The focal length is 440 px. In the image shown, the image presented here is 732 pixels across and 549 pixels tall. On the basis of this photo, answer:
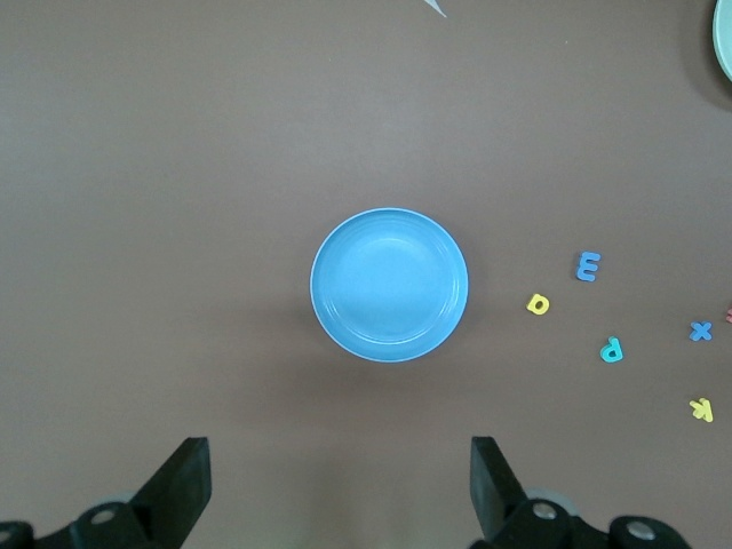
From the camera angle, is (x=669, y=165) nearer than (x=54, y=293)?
Yes

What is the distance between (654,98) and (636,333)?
0.30 m

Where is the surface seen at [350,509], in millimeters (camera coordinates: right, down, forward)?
(-27, 332, 636)

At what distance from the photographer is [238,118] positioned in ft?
1.80

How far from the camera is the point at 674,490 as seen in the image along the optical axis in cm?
62.0

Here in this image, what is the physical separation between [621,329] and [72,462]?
31.10 inches

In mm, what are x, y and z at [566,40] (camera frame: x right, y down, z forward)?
(237, -287, 527)

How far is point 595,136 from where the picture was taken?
1.785 ft

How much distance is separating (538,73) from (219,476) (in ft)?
2.25

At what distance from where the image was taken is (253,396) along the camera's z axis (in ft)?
2.00

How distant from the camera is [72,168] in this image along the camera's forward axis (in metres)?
0.56

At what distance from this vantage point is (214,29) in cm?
53.3

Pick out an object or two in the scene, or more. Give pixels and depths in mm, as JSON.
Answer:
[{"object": "blue plate", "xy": [388, 285], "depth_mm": 575}]

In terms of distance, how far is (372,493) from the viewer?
0.63 metres

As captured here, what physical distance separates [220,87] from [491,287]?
42.5 cm

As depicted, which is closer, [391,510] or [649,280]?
[649,280]

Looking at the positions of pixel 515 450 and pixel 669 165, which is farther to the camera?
pixel 515 450

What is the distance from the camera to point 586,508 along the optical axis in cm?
62.7
